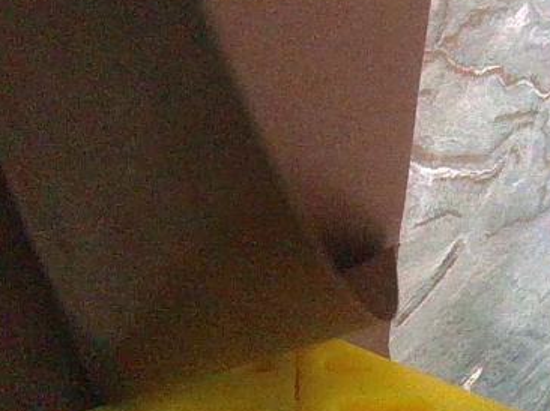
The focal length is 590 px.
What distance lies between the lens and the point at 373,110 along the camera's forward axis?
0.280ft

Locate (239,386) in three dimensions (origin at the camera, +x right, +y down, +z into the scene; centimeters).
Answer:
(-0.4, 2.2, 7.5)

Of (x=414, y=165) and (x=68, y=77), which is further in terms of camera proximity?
(x=414, y=165)

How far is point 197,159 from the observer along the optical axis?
6.7 centimetres

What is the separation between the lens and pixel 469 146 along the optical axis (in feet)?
0.375

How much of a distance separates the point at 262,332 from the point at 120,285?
0.084ft

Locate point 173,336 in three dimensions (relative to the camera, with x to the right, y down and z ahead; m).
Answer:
(-0.012, 0.016, 0.074)

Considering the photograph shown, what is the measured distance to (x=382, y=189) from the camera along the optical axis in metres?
0.096

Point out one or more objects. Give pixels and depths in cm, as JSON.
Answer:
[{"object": "paper plane", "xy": [173, 86], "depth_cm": 6.0}]

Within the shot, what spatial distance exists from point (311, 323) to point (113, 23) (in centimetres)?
5.6

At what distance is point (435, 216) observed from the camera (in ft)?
0.377

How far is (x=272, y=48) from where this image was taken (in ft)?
0.219

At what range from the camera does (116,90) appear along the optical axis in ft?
0.184

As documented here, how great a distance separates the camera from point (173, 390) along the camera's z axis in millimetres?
74

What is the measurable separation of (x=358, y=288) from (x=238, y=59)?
49 millimetres

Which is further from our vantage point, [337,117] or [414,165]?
[414,165]

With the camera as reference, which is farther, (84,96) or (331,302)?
(331,302)

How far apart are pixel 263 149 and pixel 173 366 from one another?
0.029m
